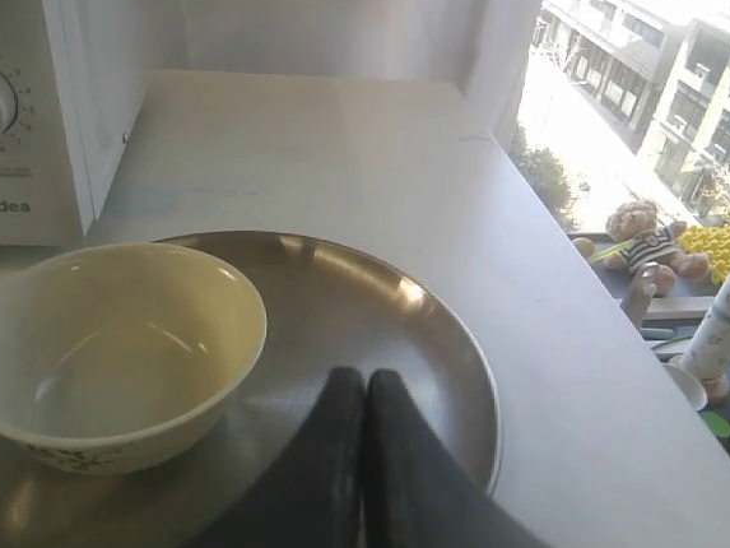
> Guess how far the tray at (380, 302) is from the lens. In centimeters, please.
33 cm
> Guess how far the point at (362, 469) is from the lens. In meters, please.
0.10 m
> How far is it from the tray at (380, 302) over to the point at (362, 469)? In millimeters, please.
236 mm
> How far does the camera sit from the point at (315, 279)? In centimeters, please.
34 cm
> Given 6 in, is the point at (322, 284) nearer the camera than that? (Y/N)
N
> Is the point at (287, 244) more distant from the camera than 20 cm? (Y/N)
Y
